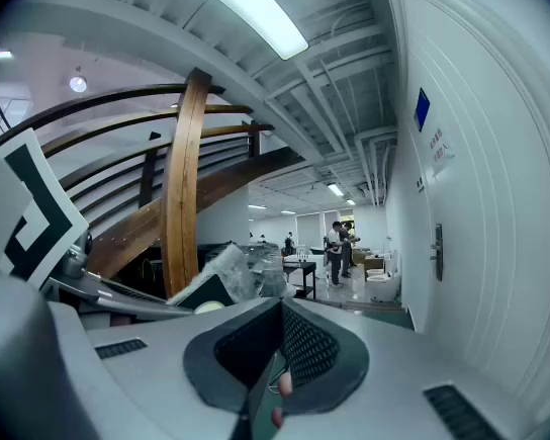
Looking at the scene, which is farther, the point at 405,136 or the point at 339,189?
the point at 339,189

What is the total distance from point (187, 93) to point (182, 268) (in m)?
1.025

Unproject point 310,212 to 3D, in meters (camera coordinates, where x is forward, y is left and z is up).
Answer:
(4.916, -1.175, 0.233)

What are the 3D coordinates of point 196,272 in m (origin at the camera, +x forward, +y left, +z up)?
(0.702, 0.396, -0.263)

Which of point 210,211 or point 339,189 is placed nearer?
point 210,211

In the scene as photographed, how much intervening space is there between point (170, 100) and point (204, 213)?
1.861 metres

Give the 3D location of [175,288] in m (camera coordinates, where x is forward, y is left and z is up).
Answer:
(0.608, 0.466, -0.318)

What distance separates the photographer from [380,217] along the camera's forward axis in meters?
4.130

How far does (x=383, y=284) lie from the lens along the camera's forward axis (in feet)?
7.688

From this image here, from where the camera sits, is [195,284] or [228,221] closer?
[195,284]

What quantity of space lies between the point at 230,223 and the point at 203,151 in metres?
1.330

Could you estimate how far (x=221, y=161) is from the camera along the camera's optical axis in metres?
2.710

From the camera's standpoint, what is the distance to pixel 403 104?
79.4 centimetres

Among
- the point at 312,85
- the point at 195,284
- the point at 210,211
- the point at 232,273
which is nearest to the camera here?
the point at 195,284

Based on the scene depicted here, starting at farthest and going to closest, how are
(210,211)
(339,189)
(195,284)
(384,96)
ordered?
(339,189)
(210,211)
(384,96)
(195,284)

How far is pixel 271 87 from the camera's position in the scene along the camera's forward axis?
122.8 cm

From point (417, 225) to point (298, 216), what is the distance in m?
3.935

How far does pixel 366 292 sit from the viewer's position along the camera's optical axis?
9.065 ft

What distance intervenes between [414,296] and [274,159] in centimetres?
224.8

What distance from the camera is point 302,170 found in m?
2.885

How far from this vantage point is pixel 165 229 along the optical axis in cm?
63.9

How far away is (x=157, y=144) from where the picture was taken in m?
0.654

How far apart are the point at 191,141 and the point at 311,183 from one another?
10.893ft
